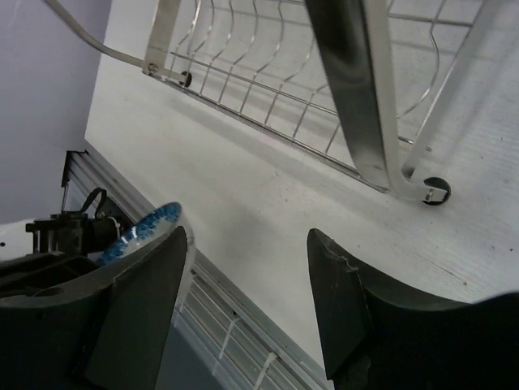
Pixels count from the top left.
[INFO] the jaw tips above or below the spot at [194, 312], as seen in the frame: Above
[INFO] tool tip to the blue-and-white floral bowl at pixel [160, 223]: 5 inches
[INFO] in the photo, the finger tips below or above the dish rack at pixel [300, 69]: Below
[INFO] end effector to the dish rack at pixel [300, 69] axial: 10 inches
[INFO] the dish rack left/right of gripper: Right
